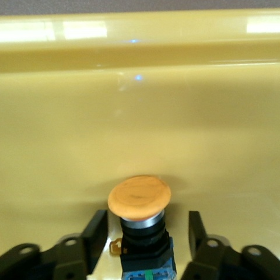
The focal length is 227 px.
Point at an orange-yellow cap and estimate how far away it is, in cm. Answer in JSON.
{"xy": [140, 196], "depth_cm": 14.0}
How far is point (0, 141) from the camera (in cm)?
14.6
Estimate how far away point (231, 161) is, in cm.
16.2
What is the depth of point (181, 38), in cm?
12.2
